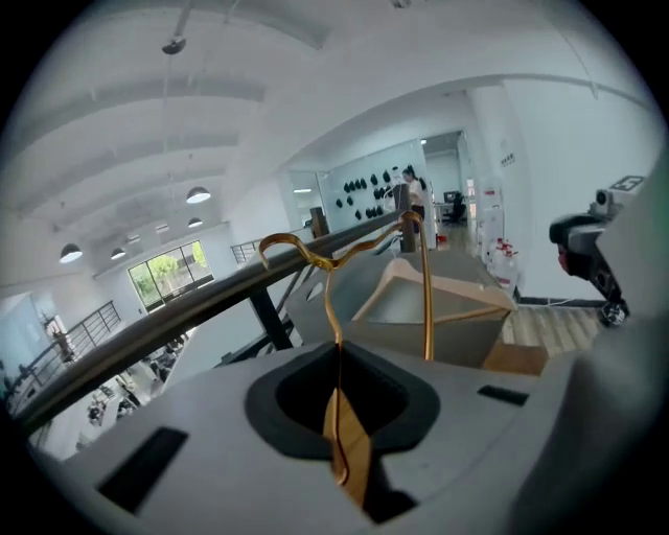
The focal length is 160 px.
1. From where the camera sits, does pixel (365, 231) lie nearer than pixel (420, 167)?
Yes
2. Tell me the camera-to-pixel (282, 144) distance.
About 7.0 feet
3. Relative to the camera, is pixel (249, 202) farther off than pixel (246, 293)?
Yes
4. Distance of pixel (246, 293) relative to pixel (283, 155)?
About 8.8 feet
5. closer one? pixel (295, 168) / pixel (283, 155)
Pixel (283, 155)
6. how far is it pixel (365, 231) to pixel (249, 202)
About 13.9 feet
